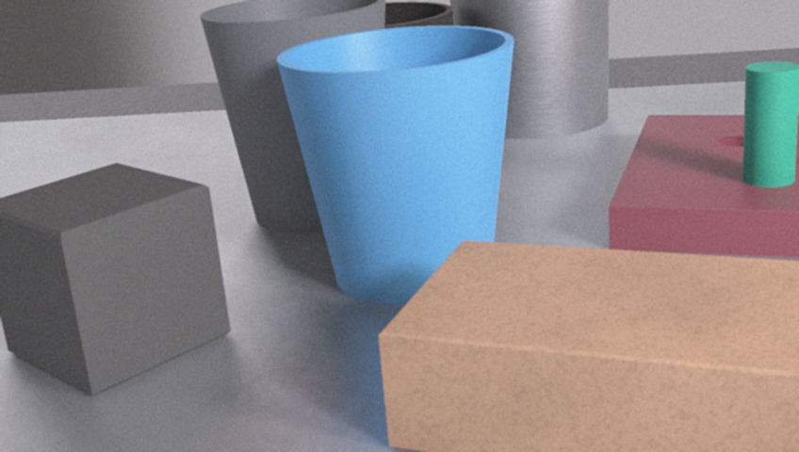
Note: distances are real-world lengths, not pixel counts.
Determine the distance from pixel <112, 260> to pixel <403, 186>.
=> 4.1 inches.
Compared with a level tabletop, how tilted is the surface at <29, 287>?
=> 90°.
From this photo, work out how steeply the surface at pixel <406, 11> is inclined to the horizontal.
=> 90°.
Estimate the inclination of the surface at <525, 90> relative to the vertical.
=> 1°.
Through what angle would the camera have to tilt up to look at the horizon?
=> 20°.
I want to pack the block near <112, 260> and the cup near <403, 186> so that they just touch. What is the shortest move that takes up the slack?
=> 1.6 inches.
